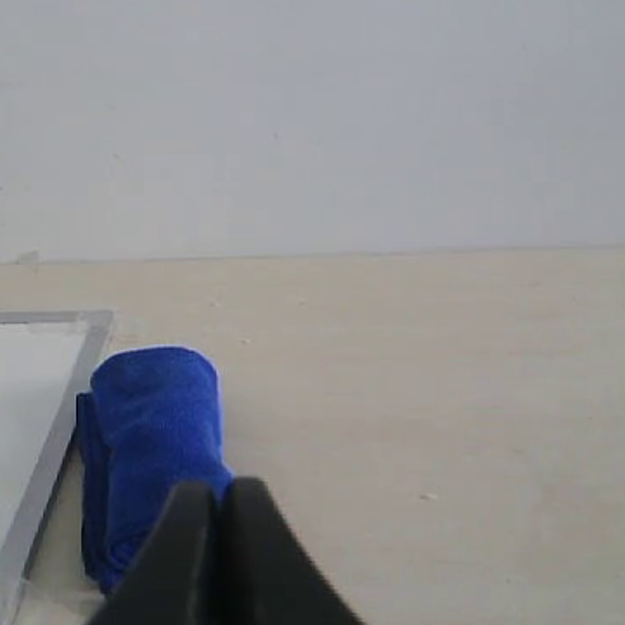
Prompt: How far away from the viewer does the blue cloth near (148, 418) sit? Reply in plain English.
Response: The depth of the blue cloth near (148, 418) is 39.5cm.

Prompt: how far is the blue cloth near (148, 418) off the gripper centerline, left or right? Reply in plain English.
Response: The sideways correction needed to align the end effector with the blue cloth near (148, 418) is 3.2cm left.

